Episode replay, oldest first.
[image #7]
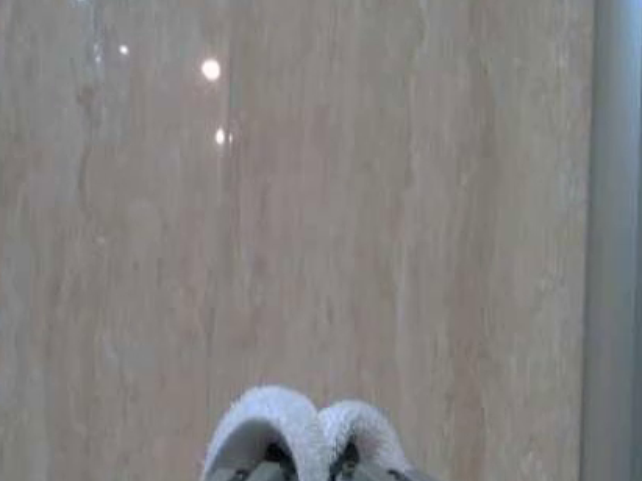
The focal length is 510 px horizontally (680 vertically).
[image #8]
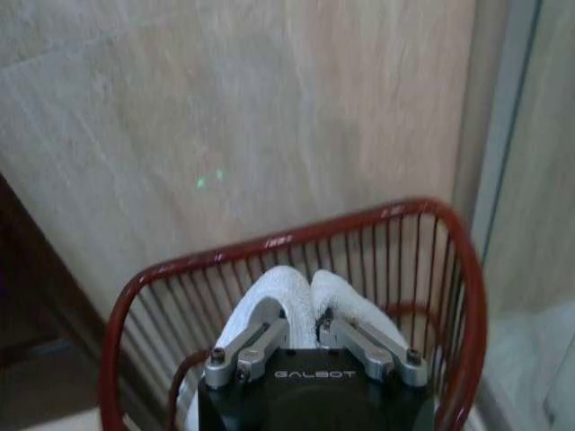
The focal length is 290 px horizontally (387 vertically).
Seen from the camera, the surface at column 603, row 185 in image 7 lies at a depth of 33.6 cm.
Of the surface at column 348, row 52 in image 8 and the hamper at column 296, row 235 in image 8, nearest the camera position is the surface at column 348, row 52 in image 8.
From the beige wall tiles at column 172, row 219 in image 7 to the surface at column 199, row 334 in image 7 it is 5.5 cm.
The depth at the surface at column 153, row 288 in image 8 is 35.2 cm.
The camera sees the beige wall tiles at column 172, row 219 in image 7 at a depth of 30.3 cm.
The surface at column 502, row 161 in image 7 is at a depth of 33.3 cm.
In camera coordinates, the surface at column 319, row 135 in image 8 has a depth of 28.1 cm.
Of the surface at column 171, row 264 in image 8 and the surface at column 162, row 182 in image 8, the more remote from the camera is the surface at column 171, row 264 in image 8.
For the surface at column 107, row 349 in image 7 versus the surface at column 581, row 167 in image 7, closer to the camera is the surface at column 107, row 349 in image 7.
